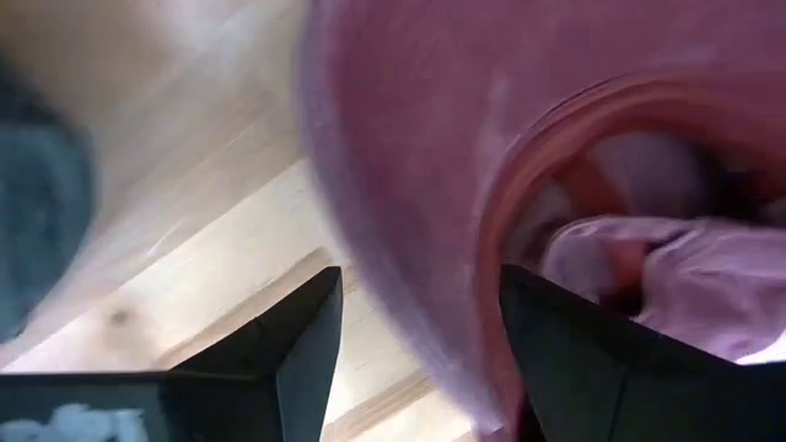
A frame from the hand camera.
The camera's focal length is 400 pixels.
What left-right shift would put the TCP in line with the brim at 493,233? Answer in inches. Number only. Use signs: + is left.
-1.2
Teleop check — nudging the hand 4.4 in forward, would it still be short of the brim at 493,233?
Nope
